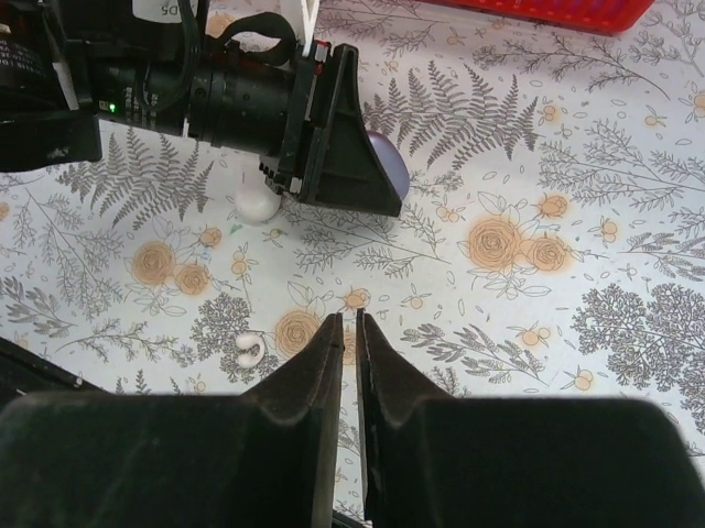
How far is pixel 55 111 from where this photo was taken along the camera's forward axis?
208 millimetres

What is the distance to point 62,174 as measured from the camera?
0.410 metres

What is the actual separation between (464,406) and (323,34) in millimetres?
431

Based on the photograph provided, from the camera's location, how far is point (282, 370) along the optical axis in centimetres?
9.5

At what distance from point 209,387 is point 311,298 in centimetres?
11.0

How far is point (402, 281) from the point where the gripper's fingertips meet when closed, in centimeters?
20.3

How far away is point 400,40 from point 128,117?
254 millimetres

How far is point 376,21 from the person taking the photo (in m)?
0.396

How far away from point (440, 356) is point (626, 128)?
23.9 centimetres

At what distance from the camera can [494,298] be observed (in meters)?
0.335

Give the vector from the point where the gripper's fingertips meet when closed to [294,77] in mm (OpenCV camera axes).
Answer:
(-33, -132, 104)

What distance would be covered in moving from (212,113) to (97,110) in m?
0.061

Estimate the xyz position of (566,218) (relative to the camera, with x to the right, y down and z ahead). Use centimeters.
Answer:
(16.9, -4.0, 34.0)

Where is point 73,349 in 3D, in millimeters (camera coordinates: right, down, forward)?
(-244, 70, 374)

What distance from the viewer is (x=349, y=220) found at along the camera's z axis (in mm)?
363

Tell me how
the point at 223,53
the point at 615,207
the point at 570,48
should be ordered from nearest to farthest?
1. the point at 223,53
2. the point at 615,207
3. the point at 570,48

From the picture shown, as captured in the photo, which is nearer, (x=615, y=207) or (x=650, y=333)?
(x=650, y=333)

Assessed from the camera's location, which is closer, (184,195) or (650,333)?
(650,333)

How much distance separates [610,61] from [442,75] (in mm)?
140

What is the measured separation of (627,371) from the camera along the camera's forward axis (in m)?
0.313

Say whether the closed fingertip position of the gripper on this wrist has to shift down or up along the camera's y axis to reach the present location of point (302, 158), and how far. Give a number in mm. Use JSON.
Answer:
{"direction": "up", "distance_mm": 89}

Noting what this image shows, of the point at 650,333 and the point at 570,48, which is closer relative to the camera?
the point at 650,333

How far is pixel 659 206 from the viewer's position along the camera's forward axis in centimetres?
33.2

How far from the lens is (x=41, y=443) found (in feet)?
0.104

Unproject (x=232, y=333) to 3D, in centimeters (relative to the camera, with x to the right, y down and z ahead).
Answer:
(-9.9, 5.4, 35.8)

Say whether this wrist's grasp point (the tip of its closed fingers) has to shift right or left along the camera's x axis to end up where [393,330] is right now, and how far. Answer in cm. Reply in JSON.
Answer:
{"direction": "right", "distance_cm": 3.3}

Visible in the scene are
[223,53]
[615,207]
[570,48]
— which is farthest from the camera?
[570,48]
